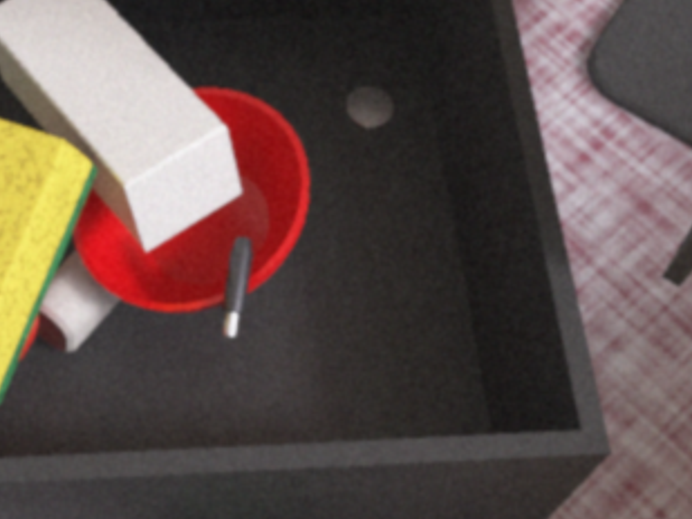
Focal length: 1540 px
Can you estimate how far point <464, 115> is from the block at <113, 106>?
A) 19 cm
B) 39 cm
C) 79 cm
A
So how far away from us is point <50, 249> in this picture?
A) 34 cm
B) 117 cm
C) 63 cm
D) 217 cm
C
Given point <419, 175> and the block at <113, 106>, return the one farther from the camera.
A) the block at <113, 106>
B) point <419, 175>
B
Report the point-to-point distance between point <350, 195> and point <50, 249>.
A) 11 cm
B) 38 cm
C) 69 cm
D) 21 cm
D
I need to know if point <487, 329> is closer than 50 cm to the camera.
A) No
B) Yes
A
